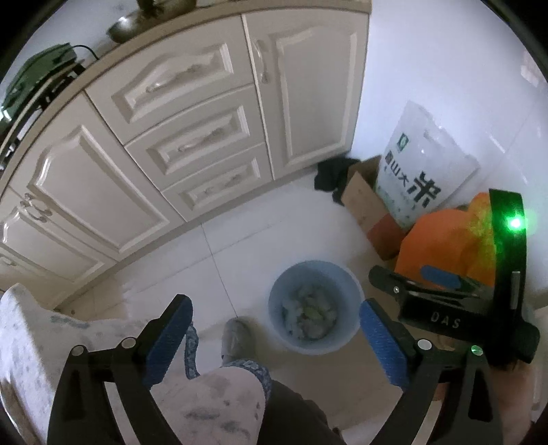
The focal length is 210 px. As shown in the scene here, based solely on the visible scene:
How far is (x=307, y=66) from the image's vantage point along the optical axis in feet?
1.324

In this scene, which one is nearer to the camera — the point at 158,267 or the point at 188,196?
the point at 188,196

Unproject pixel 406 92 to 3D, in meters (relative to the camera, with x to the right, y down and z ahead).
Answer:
(0.331, -0.362, 0.393)

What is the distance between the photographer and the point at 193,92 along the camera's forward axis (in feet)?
1.163

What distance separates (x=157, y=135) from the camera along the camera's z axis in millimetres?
393

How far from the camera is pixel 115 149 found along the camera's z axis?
0.359 m

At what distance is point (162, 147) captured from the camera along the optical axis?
1.391 ft

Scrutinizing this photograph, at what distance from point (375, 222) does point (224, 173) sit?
483 mm

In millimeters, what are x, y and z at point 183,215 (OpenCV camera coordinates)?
(-284, -62, 633)

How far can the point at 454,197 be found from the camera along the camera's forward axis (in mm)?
376

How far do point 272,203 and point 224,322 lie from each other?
18.20 inches

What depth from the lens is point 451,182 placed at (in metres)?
0.362

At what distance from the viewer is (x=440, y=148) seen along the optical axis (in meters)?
0.343

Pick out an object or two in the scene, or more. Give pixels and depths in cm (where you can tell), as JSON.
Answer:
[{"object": "white tile floor", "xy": [260, 219], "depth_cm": 80.4}, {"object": "orange bag", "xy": [441, 239]}]

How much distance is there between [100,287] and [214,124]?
881 mm

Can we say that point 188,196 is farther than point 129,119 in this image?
Yes

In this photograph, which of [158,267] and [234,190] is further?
[158,267]

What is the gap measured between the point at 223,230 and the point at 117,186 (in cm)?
42.5
